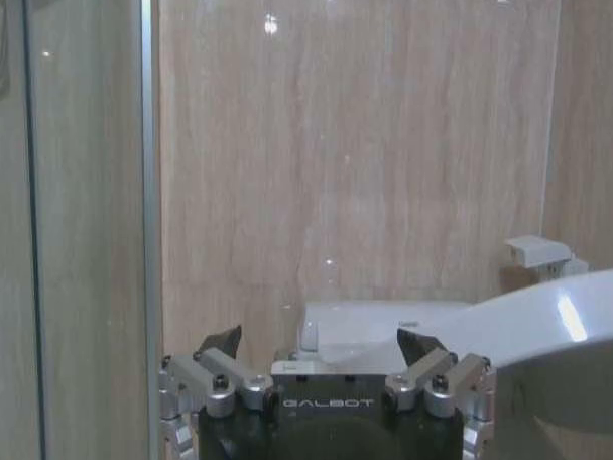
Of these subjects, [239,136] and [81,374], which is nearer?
[81,374]

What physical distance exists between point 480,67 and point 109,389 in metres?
1.08

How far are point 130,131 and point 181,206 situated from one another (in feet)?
0.57

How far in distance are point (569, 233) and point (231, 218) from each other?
84.8 centimetres

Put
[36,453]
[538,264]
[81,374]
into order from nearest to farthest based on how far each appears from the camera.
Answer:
[36,453], [81,374], [538,264]

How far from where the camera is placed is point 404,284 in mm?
880

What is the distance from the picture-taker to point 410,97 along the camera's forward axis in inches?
33.30

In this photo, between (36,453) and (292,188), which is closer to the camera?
(36,453)

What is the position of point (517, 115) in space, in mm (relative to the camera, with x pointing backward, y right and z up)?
(-857, 559, 227)

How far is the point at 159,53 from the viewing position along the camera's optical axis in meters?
0.82

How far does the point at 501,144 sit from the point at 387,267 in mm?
388

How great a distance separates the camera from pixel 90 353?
2.129ft

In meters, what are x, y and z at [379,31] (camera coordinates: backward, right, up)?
(-0.835, 0.187, 0.379)

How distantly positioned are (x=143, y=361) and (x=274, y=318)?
343mm

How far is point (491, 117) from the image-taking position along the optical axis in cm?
85.5

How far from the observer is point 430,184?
862 millimetres

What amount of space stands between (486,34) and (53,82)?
103.3cm

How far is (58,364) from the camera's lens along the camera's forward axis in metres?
0.55

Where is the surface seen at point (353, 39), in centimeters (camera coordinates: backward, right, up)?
(-83.4, 12.0, 36.2)

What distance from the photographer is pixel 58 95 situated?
717 millimetres

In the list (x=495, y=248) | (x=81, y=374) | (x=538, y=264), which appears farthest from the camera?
(x=495, y=248)

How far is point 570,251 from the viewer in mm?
767
